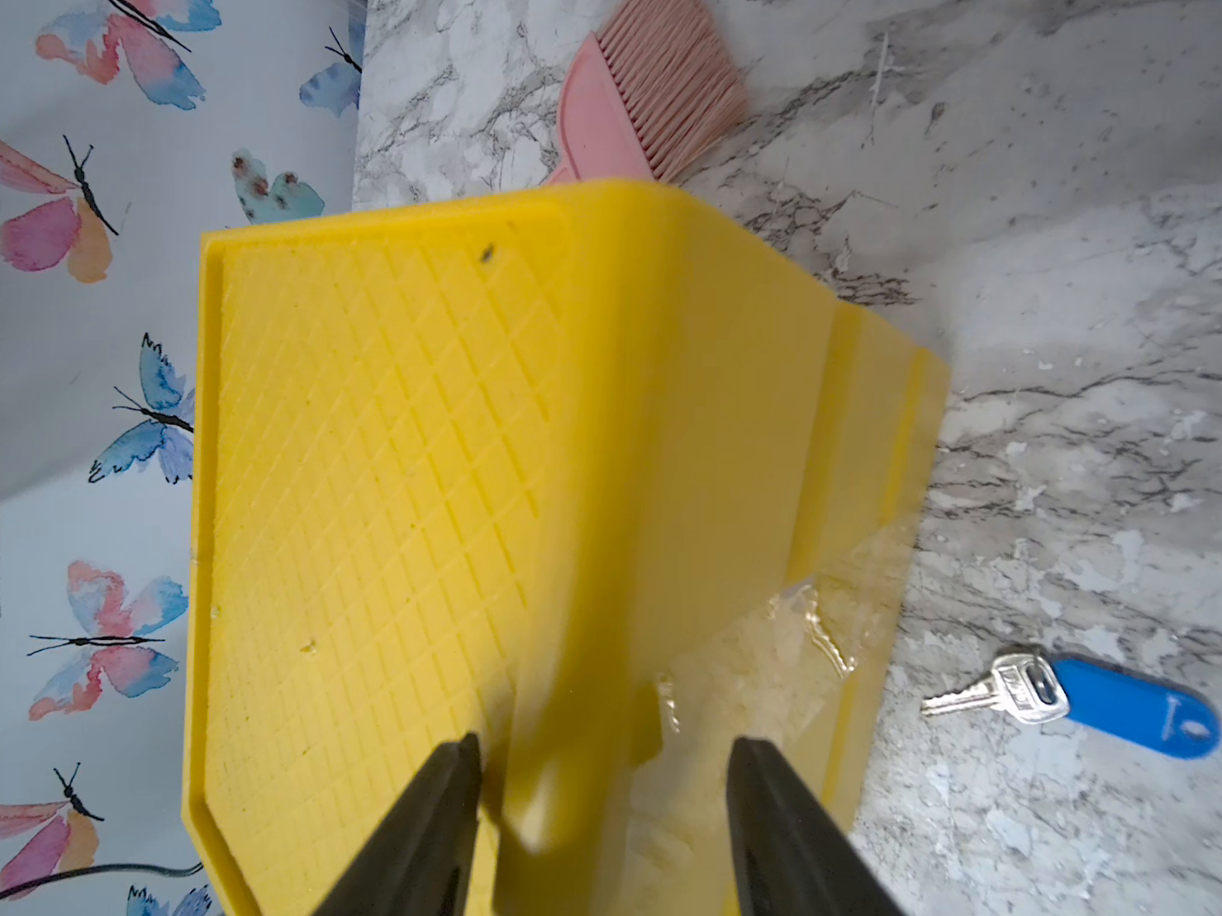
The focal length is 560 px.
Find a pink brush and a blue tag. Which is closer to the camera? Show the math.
Pink brush: at (653, 88), depth ≈ 32.4 cm
Blue tag: at (1121, 704), depth ≈ 20.3 cm
Compare the depths: 20.3 < 32.4
Closer to the camera: blue tag
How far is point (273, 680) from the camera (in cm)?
16.1
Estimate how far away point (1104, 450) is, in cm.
20.7
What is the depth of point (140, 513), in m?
0.557
